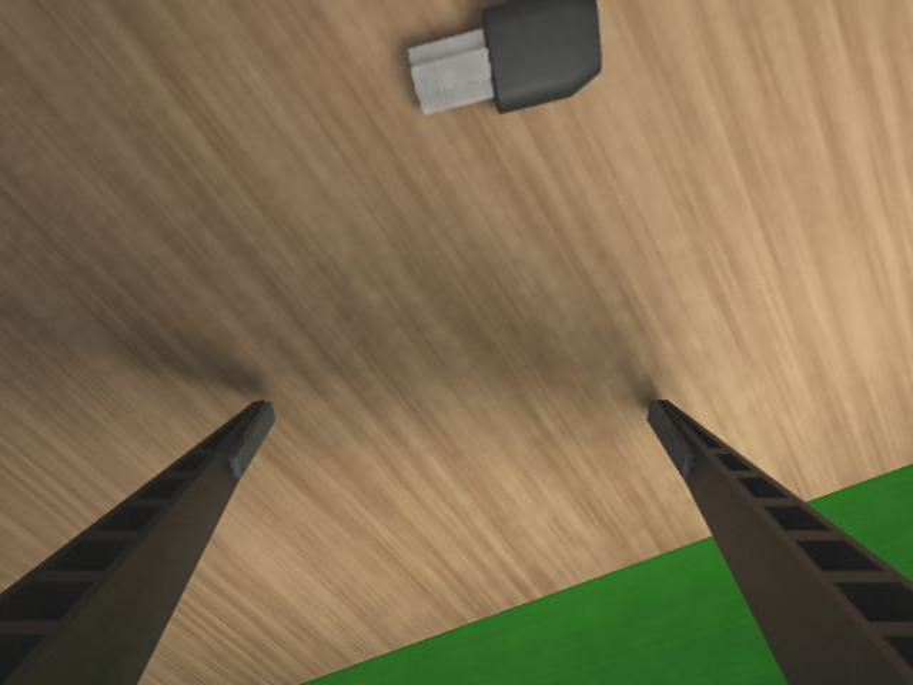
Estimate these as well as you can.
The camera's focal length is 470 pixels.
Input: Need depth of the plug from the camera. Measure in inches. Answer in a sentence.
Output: The z-distance from the camera to the plug is 3.4 inches.
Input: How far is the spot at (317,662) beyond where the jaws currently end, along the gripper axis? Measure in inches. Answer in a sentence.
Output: To be level with the spot at (317,662), the gripper must still advance 0.3 inches.
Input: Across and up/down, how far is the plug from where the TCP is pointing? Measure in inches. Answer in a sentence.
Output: To point right at the plug, I need to shift 0.4 inches to the right and 3.3 inches up.
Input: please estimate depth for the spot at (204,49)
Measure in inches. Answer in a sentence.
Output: The camera sees the spot at (204,49) at a depth of 3.9 inches.
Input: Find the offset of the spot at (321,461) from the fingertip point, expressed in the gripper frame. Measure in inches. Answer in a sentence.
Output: From the current fingertip position, the spot at (321,461) is reached by moving 1.7 inches to the left, 1.0 inches down and 0.3 inches forward.
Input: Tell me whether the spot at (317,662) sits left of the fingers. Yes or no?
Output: yes
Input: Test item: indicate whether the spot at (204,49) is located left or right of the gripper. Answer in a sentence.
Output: From the hand's current position, the spot at (204,49) is to the left.
